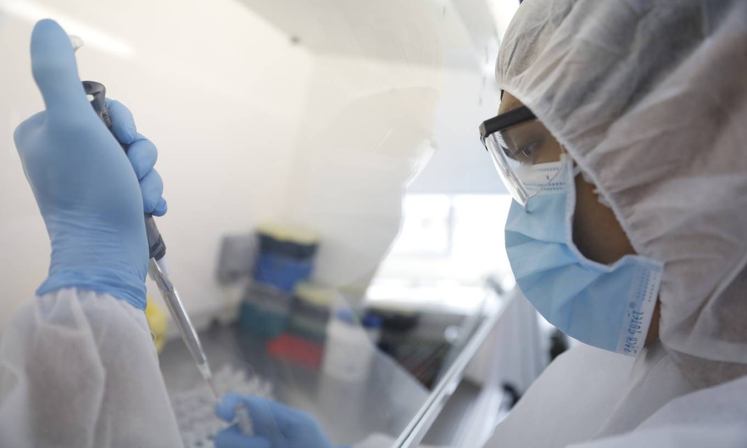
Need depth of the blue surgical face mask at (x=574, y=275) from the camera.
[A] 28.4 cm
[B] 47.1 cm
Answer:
A
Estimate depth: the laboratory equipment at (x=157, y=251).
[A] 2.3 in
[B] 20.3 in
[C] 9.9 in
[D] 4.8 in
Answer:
C
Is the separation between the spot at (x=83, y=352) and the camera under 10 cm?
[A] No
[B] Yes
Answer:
A
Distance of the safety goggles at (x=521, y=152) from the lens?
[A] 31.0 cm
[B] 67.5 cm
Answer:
A
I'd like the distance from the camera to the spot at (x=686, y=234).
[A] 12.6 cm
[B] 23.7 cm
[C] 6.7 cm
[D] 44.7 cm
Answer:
B
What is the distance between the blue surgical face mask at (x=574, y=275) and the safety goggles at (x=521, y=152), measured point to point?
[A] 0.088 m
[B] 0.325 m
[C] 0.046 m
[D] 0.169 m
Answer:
A
